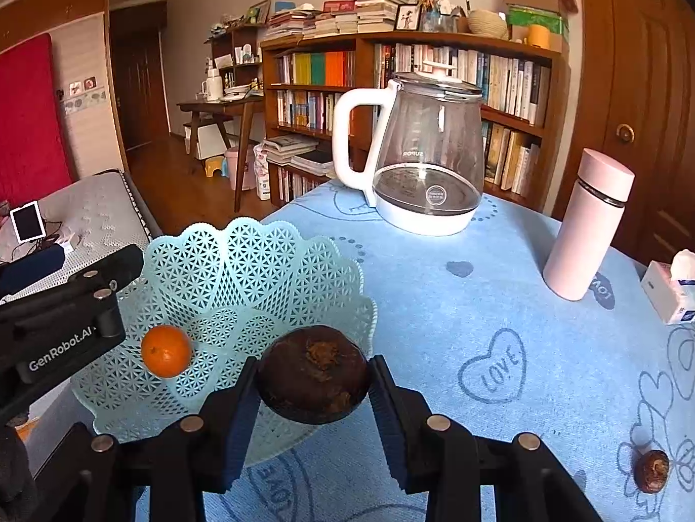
For the orange at pixel [164, 346] to get to the dark brown wrinkled fruit at pixel [313, 374], it must be dragged across the image to the right.
depth from camera, the pale blue lattice basket at pixel [237, 287] vs the dark brown wrinkled fruit at pixel [313, 374]: farther
In image terms, the vertical direction the dark brown wrinkled fruit at pixel [313, 374] must move to reach the pale blue lattice basket at pixel [237, 287] is up.
In camera directions, the pale blue lattice basket at pixel [237, 287] must be moved to the orange at pixel [164, 346] by 3.3 cm left, 4.0 cm down and 8.1 cm back.
